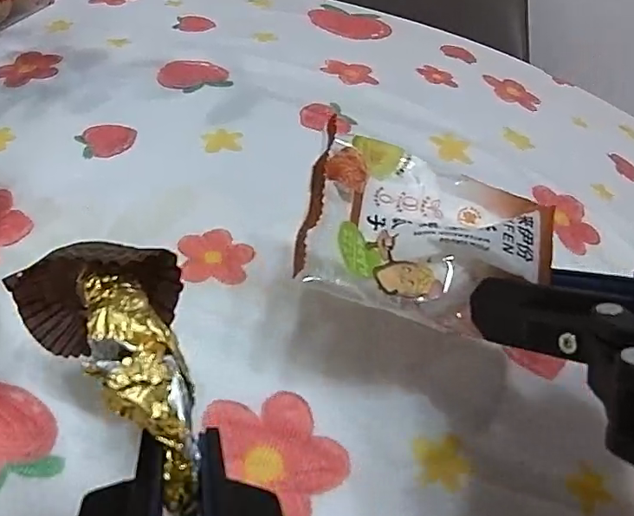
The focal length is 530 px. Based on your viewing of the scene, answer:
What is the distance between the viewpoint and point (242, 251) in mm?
237

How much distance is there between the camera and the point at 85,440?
16.2 centimetres

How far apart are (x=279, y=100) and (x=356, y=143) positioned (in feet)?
0.612

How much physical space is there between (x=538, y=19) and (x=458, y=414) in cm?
93.0

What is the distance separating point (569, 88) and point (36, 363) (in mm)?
522

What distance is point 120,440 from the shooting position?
0.541 ft

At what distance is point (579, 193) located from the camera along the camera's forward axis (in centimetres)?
33.9

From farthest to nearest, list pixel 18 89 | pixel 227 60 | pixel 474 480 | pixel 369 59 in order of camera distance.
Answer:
pixel 369 59
pixel 227 60
pixel 18 89
pixel 474 480

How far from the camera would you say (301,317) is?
0.715 ft

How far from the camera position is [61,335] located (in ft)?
0.426

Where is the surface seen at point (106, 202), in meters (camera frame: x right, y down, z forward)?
(-0.102, -0.029, 0.245)

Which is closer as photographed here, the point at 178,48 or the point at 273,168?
the point at 273,168

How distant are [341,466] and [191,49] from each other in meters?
0.322

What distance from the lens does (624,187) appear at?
0.365 meters

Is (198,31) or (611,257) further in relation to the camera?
(198,31)

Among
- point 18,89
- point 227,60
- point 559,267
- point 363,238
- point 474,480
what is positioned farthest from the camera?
point 227,60

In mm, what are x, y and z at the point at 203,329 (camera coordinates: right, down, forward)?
(-45, 28, 205)

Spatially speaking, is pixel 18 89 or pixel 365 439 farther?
pixel 18 89

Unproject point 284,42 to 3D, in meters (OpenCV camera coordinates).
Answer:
(-0.019, -0.175, 0.408)

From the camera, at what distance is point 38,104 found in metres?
0.300

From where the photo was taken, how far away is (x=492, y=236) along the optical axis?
15.1 centimetres

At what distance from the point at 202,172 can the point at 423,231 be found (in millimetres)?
154

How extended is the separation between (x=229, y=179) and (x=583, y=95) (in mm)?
401
